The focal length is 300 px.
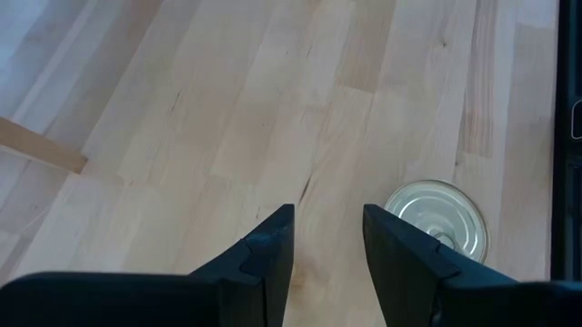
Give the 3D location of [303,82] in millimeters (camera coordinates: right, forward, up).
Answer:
(11, 323, 93)

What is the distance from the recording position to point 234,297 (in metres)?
0.040

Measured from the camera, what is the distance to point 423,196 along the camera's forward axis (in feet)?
0.788

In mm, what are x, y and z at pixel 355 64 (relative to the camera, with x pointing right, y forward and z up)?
(69, 329, 114)

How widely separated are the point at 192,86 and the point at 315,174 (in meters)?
0.168

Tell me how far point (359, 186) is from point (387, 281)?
0.688 feet

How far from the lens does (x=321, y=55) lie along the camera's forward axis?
13.11 inches

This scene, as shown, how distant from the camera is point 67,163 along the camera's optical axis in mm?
283

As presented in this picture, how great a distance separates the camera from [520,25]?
0.341 meters

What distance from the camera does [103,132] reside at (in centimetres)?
31.1

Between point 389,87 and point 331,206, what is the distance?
0.480ft

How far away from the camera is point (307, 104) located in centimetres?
31.5

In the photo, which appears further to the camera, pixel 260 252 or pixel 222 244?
pixel 222 244

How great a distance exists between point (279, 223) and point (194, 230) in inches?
8.55

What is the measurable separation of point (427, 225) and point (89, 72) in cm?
38.7

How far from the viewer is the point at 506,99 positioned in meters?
0.313

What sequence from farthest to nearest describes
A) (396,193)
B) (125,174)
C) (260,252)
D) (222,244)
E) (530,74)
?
1. (530,74)
2. (125,174)
3. (222,244)
4. (396,193)
5. (260,252)

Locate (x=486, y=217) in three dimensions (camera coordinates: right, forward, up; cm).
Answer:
(18.3, 27.6, -4.8)

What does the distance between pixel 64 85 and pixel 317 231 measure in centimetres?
32.4

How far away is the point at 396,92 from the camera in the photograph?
0.317 m

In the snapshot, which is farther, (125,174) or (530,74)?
(530,74)

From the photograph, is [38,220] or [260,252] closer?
[260,252]

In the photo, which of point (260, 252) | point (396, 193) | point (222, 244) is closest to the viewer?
point (260, 252)
